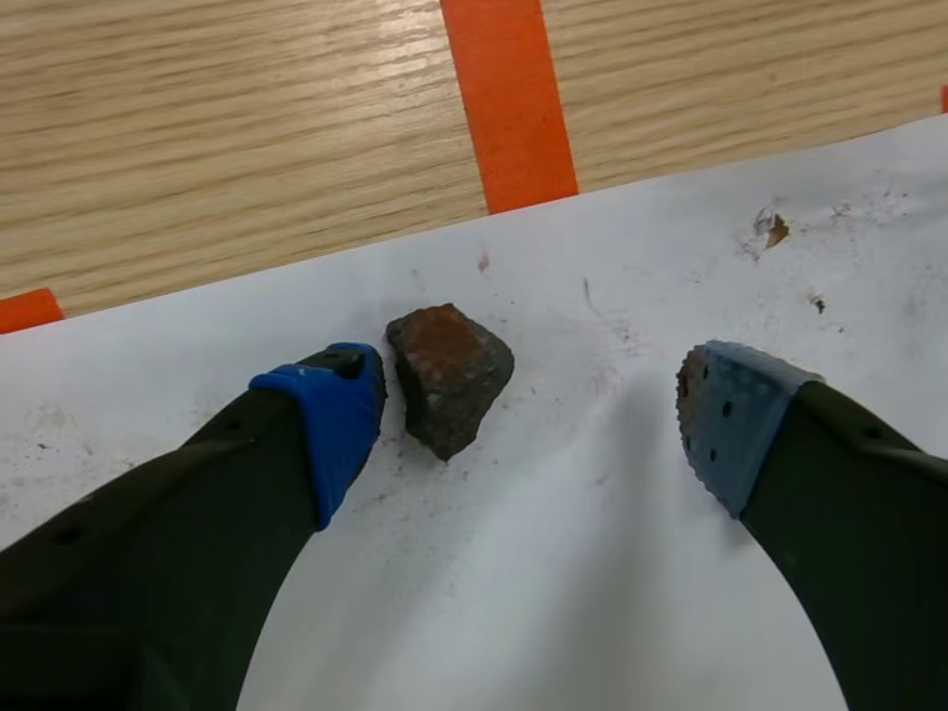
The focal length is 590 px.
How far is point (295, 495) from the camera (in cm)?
10.0
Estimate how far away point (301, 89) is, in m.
0.107
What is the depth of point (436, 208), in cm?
11.5
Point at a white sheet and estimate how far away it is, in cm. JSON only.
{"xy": [622, 563], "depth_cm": 13.6}
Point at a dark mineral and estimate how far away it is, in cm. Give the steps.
Position in the image: (449, 378)
Edges: (386, 338), (486, 411)
Size in the image = √((486 − 386)² + (411 − 338)²) = 124 px
Real size ≈ 2.4 cm
Distance = focal length × real size / size in the image = 590 × 2.4 / 124 = 11.4 cm
